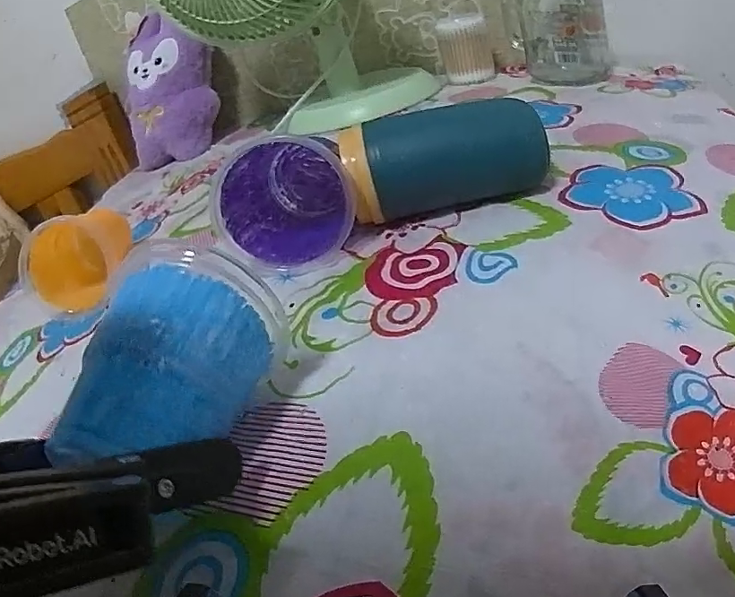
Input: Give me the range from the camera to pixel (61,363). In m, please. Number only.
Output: 0.322
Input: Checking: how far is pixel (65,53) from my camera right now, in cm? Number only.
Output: 70.4
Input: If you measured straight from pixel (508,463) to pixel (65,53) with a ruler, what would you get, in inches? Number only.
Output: 34.3
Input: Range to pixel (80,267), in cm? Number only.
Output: 40.4
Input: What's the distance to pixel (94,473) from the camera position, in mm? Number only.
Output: 109
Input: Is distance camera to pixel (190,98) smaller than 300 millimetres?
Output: no
